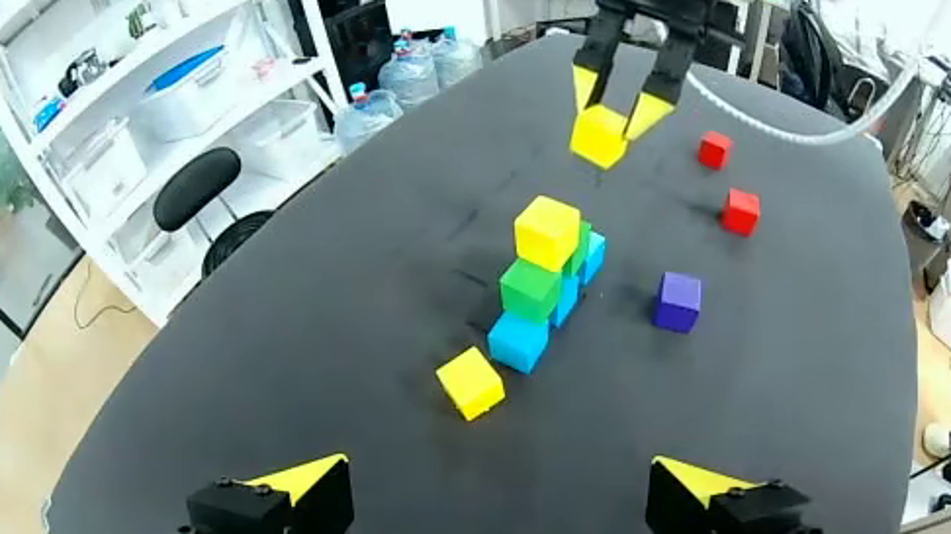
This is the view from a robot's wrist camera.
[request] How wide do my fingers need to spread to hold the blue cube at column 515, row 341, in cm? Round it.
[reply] 4 cm
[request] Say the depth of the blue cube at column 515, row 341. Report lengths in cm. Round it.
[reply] 26 cm
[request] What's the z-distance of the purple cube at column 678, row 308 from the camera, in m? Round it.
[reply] 0.27 m
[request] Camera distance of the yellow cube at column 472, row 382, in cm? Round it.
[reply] 25 cm
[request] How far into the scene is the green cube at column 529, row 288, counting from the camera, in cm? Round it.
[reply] 25 cm
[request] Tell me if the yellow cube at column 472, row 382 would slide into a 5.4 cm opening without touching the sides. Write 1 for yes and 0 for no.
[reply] 1
